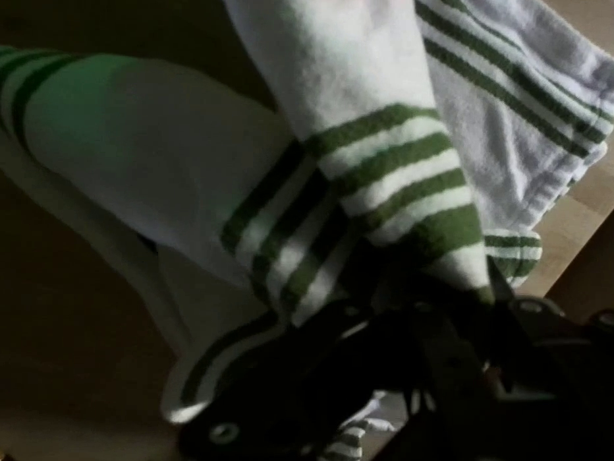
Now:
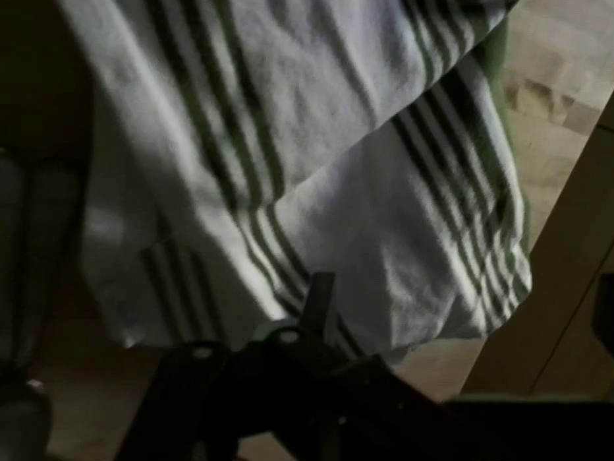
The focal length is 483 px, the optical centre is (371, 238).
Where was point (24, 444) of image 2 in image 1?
out of view
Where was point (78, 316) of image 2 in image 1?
out of view
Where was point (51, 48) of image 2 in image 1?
out of view
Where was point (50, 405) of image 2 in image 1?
out of view
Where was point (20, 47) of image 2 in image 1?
out of view
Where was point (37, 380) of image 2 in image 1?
out of view
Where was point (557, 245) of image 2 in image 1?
out of view
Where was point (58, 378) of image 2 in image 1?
out of view
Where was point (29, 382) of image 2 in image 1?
out of view
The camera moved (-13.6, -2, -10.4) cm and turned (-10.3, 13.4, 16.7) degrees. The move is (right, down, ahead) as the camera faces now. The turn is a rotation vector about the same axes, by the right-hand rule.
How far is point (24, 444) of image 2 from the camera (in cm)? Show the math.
Match in image 1: out of view, so can't triangulate
Estimated depth ≈ 27.6 cm
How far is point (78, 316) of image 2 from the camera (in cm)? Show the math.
Match in image 1: out of view, so can't triangulate
Estimated depth ≈ 27.0 cm
